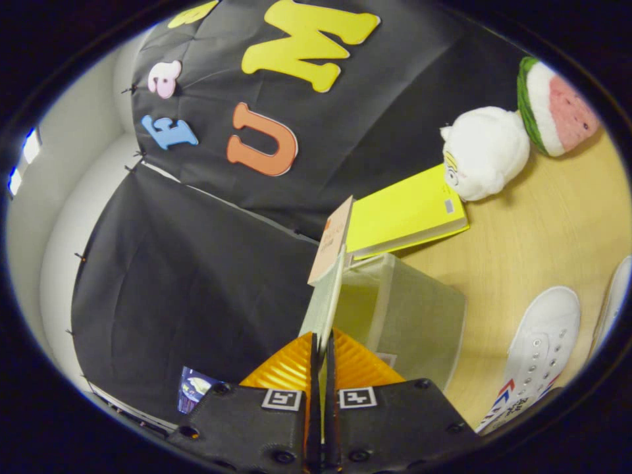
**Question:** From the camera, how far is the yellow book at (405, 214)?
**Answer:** 386mm.

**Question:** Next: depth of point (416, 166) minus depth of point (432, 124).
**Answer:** By about 144mm.

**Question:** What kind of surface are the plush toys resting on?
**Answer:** They are resting on a light wood-coloured surface.

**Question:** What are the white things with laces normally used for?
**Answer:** Wearing on your feet

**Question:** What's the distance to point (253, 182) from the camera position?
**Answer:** I'd say 867mm.

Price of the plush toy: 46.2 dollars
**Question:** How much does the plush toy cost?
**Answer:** 46.2 dollars

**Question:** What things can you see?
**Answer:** I can see colourful letters on black cloth, a white plush toy, a watermelon plush, a yellow book, a bin-like container and white shoes.

